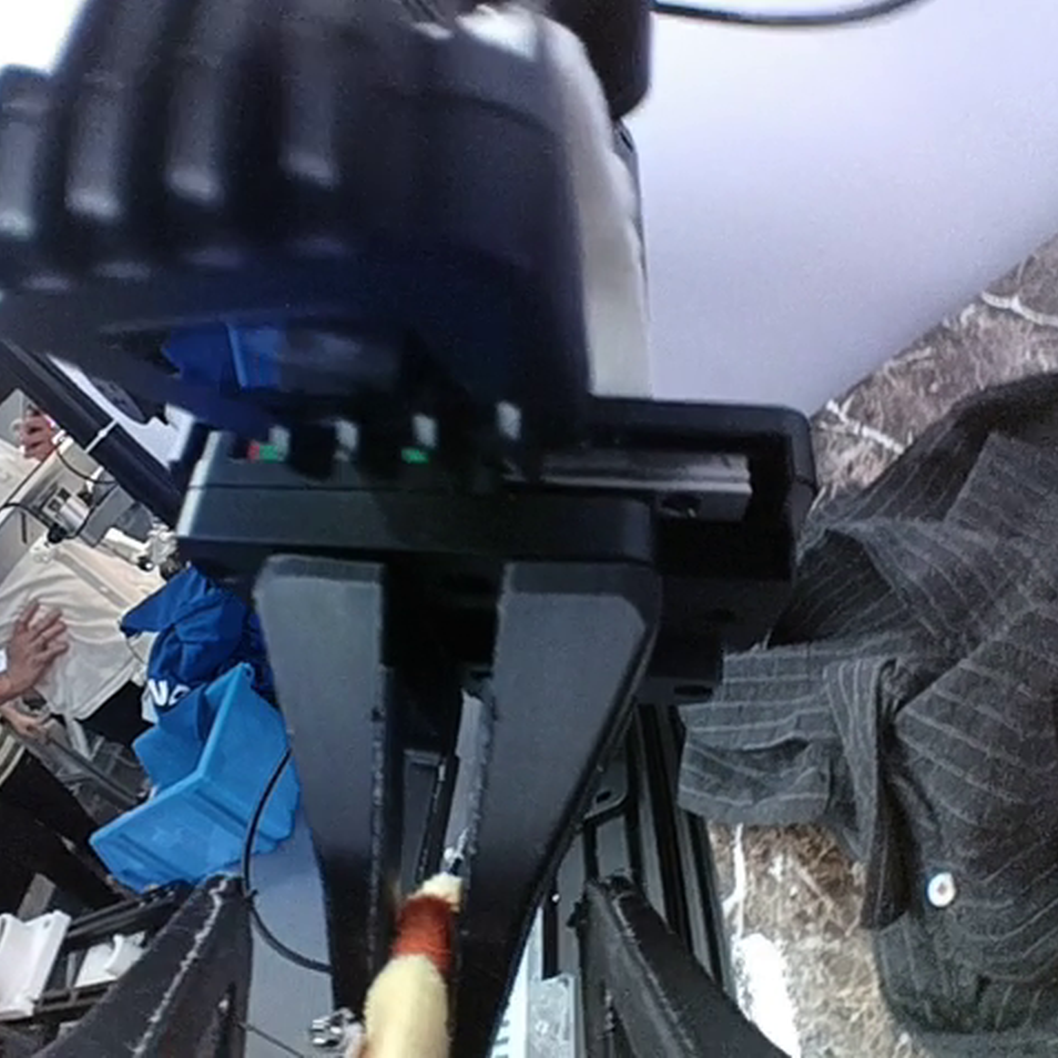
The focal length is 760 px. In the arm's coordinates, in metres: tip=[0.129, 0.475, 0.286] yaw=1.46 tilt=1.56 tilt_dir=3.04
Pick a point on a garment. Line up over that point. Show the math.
Garment: pixel (941, 686)
Spot straight below the gripper: (420, 912)
Offset right in the picture ≈ 0.101 m
Offset up in the picture ≈ 0.106 m
Picture right, in the arm's axes = (cos(yaw), sin(yaw)) = (cos(1.46), sin(1.46)) = (0.111, 0.994)
Picture up, in the arm's axes = (-sin(yaw), cos(yaw)) = (-0.994, 0.111)
Move = offset right · picture right + offset up · picture up = 0.101 · (0.111, 0.994) + 0.106 · (-0.994, 0.111) = (-0.094, 0.112) m
Goal = tip + move = (0.129, 0.475) + (-0.094, 0.112) = (0.035, 0.587) m
Distance to move = √((-0.094)² + 0.112²) = 0.146 m
Lined up already (within 0.02 m)? 0.146 ≥ 0.02, so no
